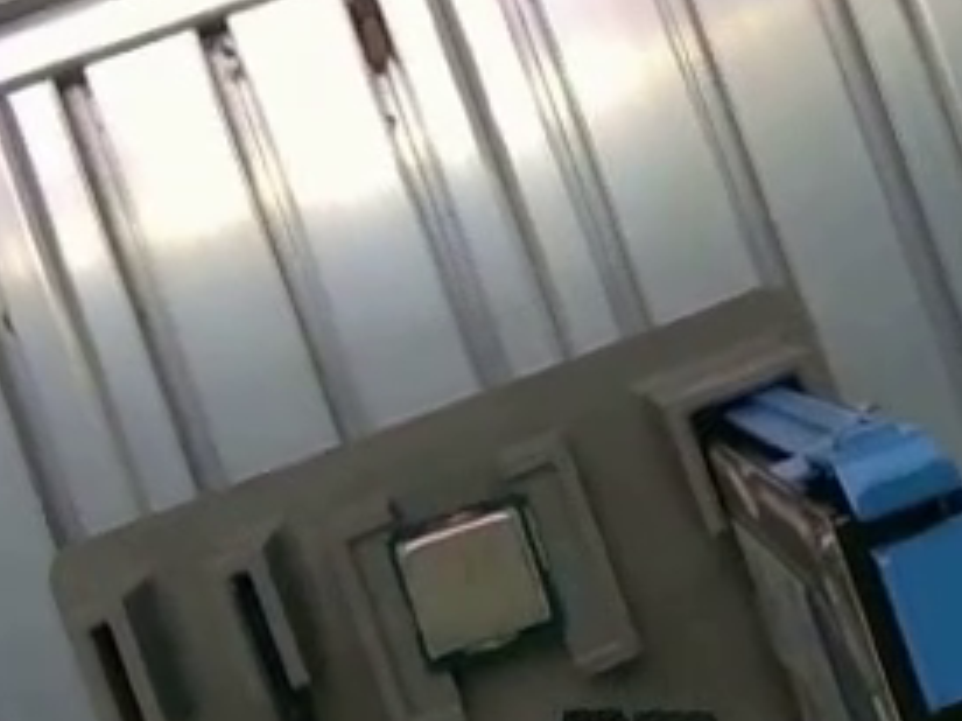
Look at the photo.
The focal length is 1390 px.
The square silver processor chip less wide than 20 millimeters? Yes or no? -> no
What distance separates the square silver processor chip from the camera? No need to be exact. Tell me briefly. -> Roughly 347 millimeters from the viewpoint.
